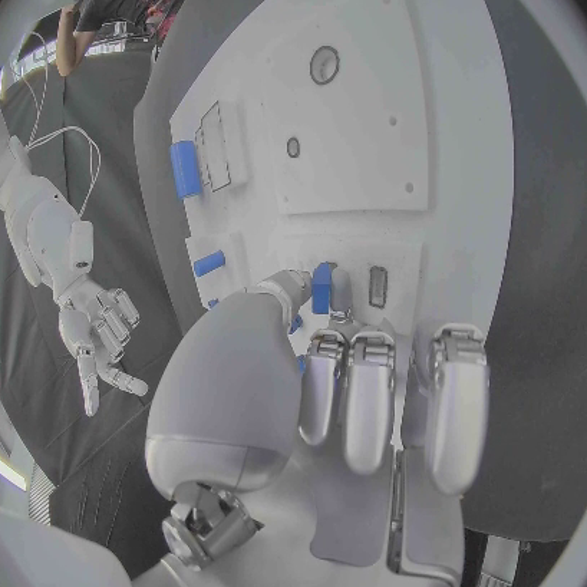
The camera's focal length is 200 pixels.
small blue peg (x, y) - (322, 287)
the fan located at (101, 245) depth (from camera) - not in this picture
